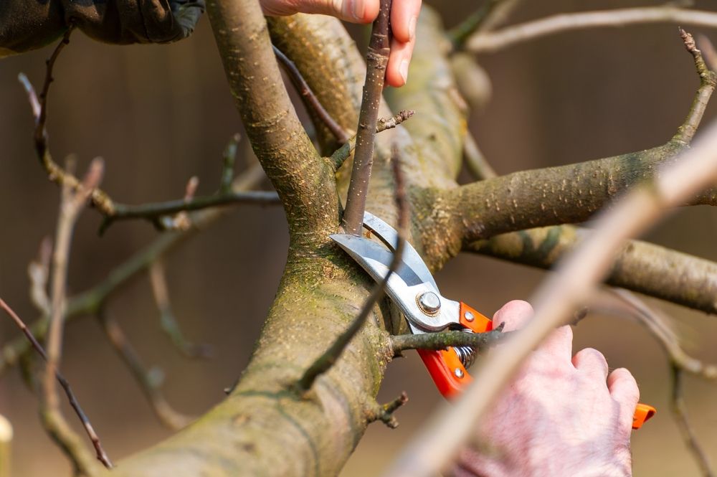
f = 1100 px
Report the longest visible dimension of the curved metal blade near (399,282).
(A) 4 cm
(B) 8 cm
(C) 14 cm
(B)
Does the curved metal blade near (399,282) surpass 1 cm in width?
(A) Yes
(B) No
(A)
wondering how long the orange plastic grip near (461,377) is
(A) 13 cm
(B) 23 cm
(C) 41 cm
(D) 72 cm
(A)
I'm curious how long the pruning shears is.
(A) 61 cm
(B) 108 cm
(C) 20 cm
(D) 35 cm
(C)
